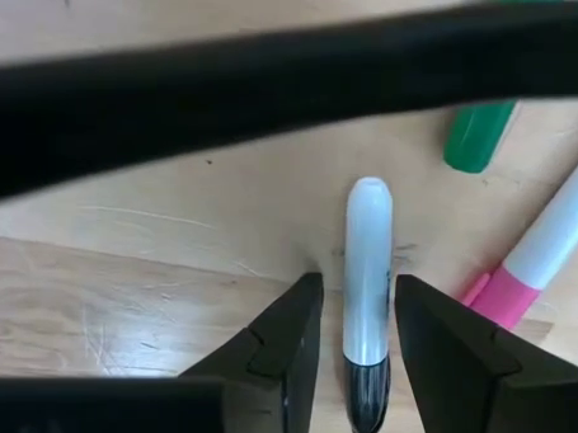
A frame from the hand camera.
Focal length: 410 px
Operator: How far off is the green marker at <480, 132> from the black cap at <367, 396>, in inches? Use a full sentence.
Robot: The real-world distance between the black cap at <367, 396> and the green marker at <480, 132> is approximately 3.3 in.
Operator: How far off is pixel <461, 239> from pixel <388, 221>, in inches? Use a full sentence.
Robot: The real-world distance between pixel <388, 221> and pixel <461, 239> is approximately 0.9 in.
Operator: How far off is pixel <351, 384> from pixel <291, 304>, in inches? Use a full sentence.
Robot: The real-world distance between pixel <291, 304> and pixel <351, 384> is approximately 2.1 in.
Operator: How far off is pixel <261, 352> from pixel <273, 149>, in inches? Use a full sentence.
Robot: The real-world distance between pixel <273, 149> and pixel <261, 352> is approximately 1.8 in.
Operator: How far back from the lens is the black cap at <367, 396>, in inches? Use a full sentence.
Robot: The distance between the lens and the black cap at <367, 396> is 4.9 in.
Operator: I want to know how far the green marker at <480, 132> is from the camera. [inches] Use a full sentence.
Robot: The image puts the green marker at <480, 132> at a depth of 3.7 in.
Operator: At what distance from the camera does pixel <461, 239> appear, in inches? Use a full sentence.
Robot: The depth of pixel <461, 239> is 4.2 in.
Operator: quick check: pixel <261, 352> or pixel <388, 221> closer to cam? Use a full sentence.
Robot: Between pixel <261, 352> and pixel <388, 221>, the one more in the foreground is pixel <261, 352>.
